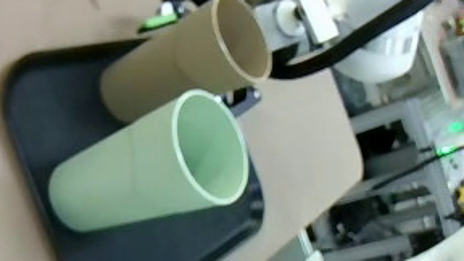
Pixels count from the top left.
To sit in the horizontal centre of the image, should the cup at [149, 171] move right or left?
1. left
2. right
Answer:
2.
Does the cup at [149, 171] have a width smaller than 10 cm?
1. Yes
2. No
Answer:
1.
